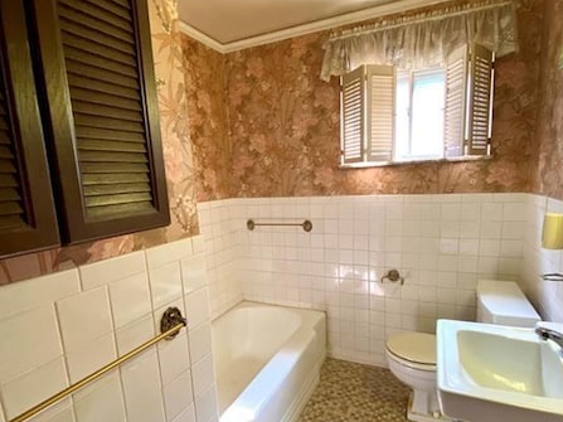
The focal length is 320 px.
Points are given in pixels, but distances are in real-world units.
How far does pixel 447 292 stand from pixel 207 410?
1737mm

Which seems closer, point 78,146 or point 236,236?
point 78,146

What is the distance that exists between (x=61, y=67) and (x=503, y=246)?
232 cm

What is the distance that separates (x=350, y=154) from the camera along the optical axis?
2.29 m

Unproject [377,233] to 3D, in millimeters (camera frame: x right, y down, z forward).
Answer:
(695, 171, 2296)

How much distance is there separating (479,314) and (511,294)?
0.20 m

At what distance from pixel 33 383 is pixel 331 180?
6.75 ft

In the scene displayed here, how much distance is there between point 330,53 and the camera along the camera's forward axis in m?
2.29

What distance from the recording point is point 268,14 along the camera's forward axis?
2.22m

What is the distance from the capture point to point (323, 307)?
253 centimetres

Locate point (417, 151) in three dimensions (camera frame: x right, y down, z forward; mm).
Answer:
(930, -394, 2193)

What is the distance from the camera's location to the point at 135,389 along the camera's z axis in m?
0.86

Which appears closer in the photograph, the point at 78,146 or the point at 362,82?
the point at 78,146

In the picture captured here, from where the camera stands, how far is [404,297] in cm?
225

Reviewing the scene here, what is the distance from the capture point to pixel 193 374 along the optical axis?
106 cm

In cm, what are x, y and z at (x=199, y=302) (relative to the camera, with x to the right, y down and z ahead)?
(-27, 31, 108)

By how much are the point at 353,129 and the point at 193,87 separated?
1.17 m

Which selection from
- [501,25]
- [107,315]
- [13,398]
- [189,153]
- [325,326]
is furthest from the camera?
[325,326]

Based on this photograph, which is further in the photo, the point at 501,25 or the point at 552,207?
the point at 501,25

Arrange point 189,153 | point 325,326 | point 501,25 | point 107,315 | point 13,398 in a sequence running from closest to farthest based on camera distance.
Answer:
point 13,398 < point 107,315 < point 189,153 < point 501,25 < point 325,326

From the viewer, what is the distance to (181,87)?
1059mm

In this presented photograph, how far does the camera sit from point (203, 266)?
1.09m

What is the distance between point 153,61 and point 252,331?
2.24 m
